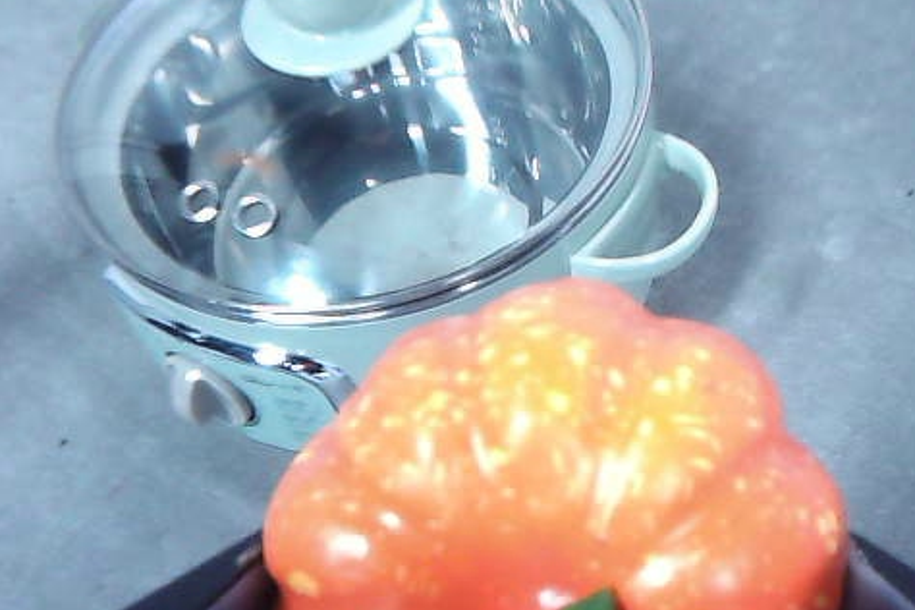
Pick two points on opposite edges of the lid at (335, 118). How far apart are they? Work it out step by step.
Actual size ≈ 24.1 cm
Endpoints: (60, 118), (643, 118)
Apparent size = 643 - 60 = 583 px
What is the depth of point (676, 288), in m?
0.463
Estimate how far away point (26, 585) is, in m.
0.404
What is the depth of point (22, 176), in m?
0.539
